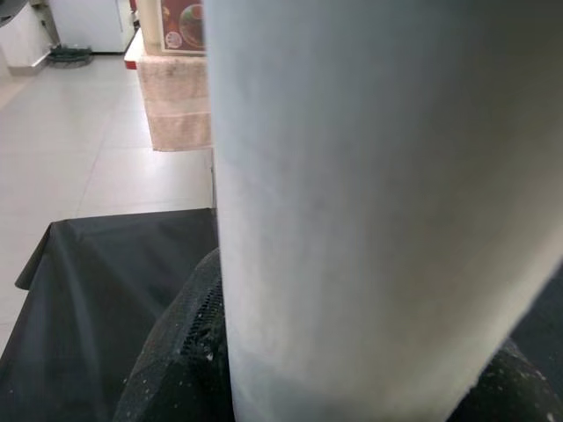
How far would I have to move to get from the spot at pixel 209,376 to the spot at pixel 354,232 in a straight line?
[A] 3.8 centimetres [B] 1.1 centimetres [C] 1.7 centimetres [D] 2.5 centimetres
Answer: [A]
What's the depth to the spot at pixel 332,208?
[A] 4.6 centimetres [B] 1.1 centimetres [C] 2.2 centimetres
Answer: [A]
For the spot at pixel 269,77 and the spot at pixel 209,376, whose distance to the camera is larger?
[A] the spot at pixel 209,376 [B] the spot at pixel 269,77
Answer: [A]
How far does the spot at pixel 336,376 lie from the point of view of this shot?
[A] 5.8 centimetres [B] 3.0 centimetres
Answer: [A]
